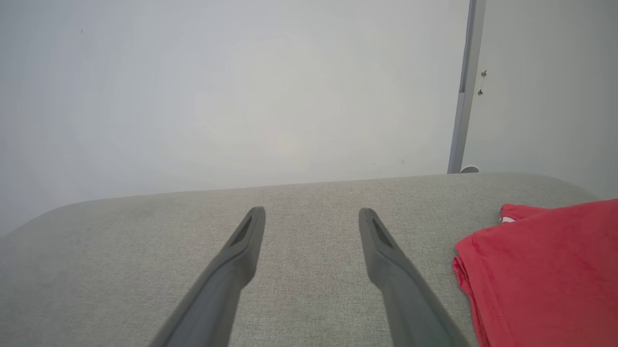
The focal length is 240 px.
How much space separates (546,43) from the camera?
0.418 metres

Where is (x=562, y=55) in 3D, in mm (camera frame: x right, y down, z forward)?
(481, -223, 423)

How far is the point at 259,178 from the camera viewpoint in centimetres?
63.3

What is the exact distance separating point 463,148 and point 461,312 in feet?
1.457

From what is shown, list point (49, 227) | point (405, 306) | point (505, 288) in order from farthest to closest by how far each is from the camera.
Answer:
point (49, 227)
point (505, 288)
point (405, 306)

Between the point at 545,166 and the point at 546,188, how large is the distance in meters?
0.313

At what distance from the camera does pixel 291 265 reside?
0.252m

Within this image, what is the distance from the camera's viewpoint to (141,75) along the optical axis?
1.771 ft

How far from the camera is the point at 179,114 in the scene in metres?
0.575

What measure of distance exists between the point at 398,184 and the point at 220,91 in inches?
16.73

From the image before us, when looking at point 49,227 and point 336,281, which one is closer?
point 336,281

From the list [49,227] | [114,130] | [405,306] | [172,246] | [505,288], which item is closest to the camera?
[405,306]

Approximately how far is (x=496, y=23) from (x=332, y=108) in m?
0.335

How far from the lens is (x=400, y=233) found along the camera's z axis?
270 mm

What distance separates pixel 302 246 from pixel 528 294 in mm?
201

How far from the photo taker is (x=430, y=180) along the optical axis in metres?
0.370

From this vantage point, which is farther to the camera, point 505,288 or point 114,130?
point 114,130

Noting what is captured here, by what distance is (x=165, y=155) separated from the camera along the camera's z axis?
63.7 centimetres

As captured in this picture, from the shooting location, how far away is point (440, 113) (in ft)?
1.638

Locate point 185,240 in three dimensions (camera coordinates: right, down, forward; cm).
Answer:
(-16.5, 9.1, 31.8)

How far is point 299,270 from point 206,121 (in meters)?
0.464

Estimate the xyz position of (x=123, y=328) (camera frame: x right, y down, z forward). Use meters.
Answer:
(-0.175, 0.148, 0.218)
